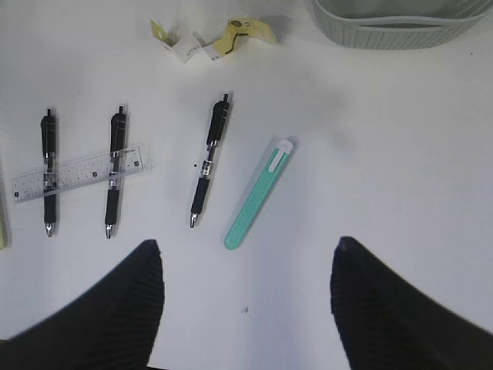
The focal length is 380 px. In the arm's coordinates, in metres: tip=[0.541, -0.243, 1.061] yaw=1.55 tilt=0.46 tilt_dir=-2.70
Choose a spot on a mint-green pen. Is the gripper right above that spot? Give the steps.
Mint-green pen: at (280, 156)
Where the gripper would land: (296, 191)
Error right in the picture ≈ -0.016 m
Error up in the picture ≈ 0.036 m
Picture right, in the arm's axes = (cos(yaw), sin(yaw)) = (cos(1.55), sin(1.55)) = (0.021, 1.000)
Picture up, in the arm's axes = (-sin(yaw), cos(yaw)) = (-1.000, 0.021)
Move = error right × picture right + error up × picture up = -0.016 × (0.021, 1.000) + 0.036 × (-1.000, 0.021) = (-0.036, -0.015) m
Goal = tip + move = (0.541, -0.243) + (-0.036, -0.015) = (0.505, -0.258) m
Distance to move = √((-0.036)² + (-0.015)²) = 0.039 m
Lined up (within 0.02 m)? 0.039 ≥ 0.02, so no
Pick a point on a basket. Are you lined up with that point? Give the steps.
Basket: at (377, 25)
Where the gripper would land: (296, 191)
Error right in the picture ≈ 0.067 m
Error up in the picture ≈ 0.135 m
Picture right, in the arm's axes = (cos(yaw), sin(yaw)) = (cos(1.55), sin(1.55)) = (0.021, 1.000)
Picture up, in the arm's axes = (-sin(yaw), cos(yaw)) = (-1.000, 0.021)
Move = error right × picture right + error up × picture up = 0.067 × (0.021, 1.000) + 0.135 × (-1.000, 0.021) = (-0.134, 0.070) m
Goal = tip + move = (0.541, -0.243) + (-0.134, 0.070) = (0.407, -0.173) m
Distance to move = √((-0.134)² + 0.070²) = 0.151 m
Lined up (within 0.02 m)? 0.151 ≥ 0.02, so no
